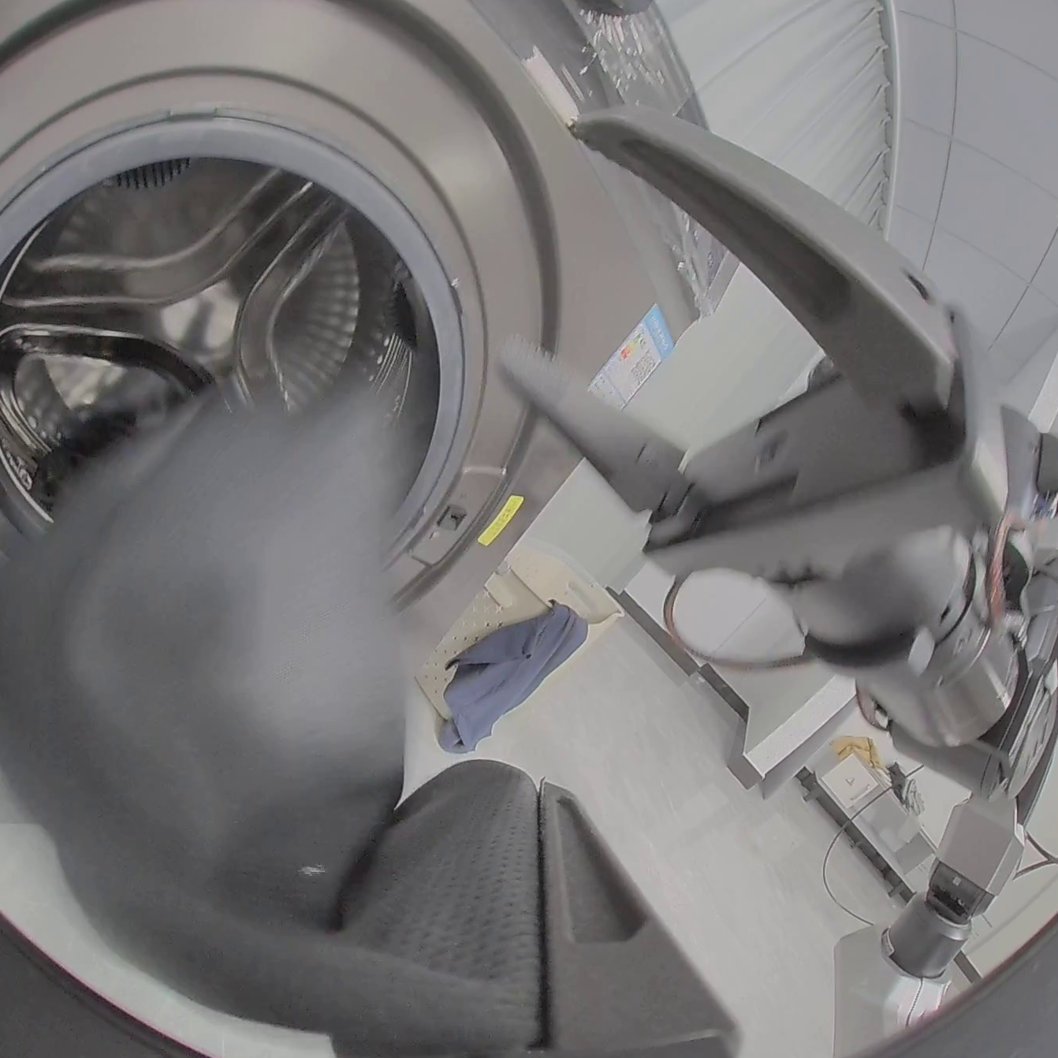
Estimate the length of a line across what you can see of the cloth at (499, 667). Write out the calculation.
True size ≈ 13.7 cm
Edge pixels: (475, 643), (527, 697)
Apparent size = sqrt((527 - 475)^2 + (697 - 643)^2) = 75 px
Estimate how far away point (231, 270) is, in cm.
29.3
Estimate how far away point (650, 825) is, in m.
0.94
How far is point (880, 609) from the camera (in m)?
0.08
